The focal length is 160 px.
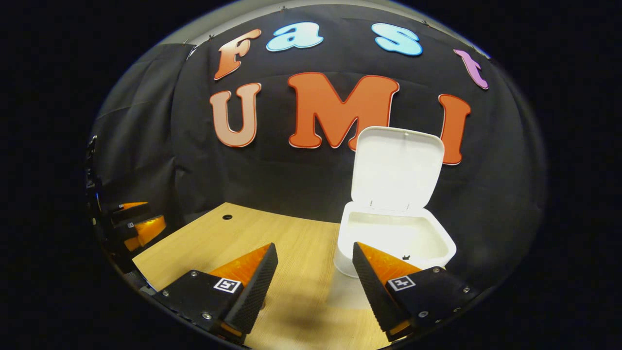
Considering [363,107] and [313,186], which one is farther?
[313,186]

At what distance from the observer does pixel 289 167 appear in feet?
1.90

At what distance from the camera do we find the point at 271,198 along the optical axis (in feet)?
2.23

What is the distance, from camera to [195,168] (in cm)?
65.5

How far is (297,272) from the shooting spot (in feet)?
1.27

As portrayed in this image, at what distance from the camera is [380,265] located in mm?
93

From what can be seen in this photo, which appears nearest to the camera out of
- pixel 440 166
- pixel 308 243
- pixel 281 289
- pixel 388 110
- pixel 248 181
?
pixel 440 166

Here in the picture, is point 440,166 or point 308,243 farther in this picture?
point 308,243

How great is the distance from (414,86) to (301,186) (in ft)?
1.94

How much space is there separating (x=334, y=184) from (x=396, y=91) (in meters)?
0.43

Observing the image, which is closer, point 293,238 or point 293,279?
point 293,279

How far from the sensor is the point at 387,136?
0.801 ft

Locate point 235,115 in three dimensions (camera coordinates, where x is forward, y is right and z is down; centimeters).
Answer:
(52.1, -30.3, -28.7)

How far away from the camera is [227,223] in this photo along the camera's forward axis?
1.947 ft

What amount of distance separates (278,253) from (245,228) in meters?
0.21

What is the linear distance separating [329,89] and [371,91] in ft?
0.43

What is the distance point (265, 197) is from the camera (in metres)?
0.69

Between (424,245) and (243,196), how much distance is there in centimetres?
75.9

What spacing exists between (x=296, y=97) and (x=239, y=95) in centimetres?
24.0

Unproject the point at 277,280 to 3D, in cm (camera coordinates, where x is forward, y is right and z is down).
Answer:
(34.7, -9.9, 32.6)

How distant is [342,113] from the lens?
437 mm

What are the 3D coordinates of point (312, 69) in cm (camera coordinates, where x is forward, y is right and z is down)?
(38.2, 0.2, -40.0)

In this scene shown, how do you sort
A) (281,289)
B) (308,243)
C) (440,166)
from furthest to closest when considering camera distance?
(308,243), (281,289), (440,166)
